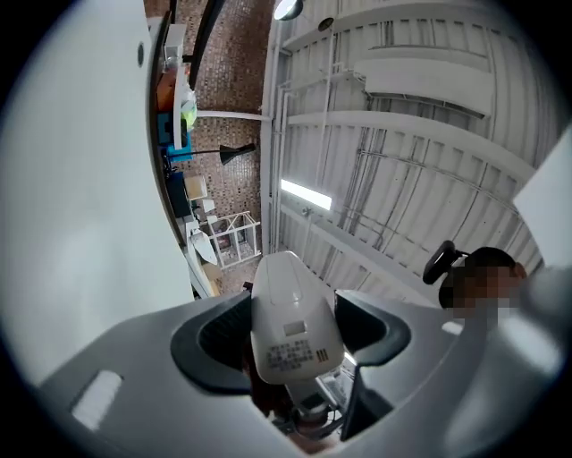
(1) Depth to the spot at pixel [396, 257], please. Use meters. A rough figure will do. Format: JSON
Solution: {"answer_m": 1.8}
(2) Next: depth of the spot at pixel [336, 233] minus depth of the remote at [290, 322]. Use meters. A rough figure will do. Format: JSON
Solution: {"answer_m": 2.3}
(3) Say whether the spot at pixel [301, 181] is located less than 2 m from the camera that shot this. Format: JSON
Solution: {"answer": false}
